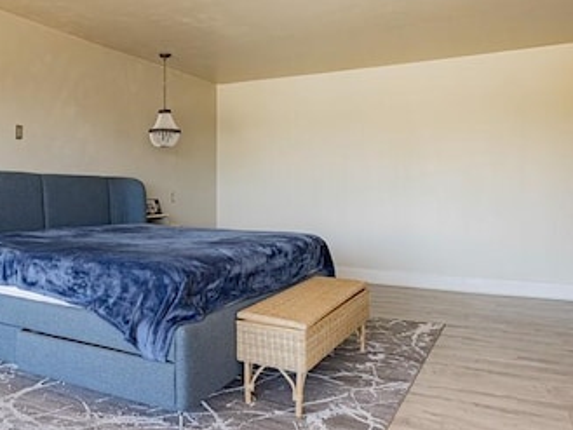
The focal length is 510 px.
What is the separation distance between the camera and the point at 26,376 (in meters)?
3.04

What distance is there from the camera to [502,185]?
6.07 meters

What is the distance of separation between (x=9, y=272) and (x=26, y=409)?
2.72 ft

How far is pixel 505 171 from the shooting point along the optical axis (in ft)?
19.8

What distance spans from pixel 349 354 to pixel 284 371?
1.02 metres

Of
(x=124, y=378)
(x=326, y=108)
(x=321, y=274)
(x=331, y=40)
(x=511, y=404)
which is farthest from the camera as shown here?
(x=326, y=108)

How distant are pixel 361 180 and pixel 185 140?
2.33m

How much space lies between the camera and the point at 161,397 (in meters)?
2.44

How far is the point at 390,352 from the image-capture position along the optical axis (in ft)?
12.6

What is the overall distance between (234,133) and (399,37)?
287cm

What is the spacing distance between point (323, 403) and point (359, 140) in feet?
14.1

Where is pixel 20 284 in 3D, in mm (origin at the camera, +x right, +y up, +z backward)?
(-1600, -419, -2890)

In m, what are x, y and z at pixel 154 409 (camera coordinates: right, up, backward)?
(-0.72, -1.04, -2.72)

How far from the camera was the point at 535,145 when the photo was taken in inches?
233

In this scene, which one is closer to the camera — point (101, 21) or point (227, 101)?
point (101, 21)

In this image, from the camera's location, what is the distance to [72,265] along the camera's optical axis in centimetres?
273

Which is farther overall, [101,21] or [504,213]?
[504,213]

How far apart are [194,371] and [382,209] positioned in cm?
451

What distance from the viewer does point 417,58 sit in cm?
612

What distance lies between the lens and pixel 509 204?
606 cm

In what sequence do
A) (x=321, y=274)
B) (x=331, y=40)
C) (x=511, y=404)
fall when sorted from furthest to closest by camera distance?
(x=331, y=40), (x=321, y=274), (x=511, y=404)

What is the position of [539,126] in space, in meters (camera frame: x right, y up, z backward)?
(2.64, 0.97, -5.89)

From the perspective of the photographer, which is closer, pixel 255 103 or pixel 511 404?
pixel 511 404
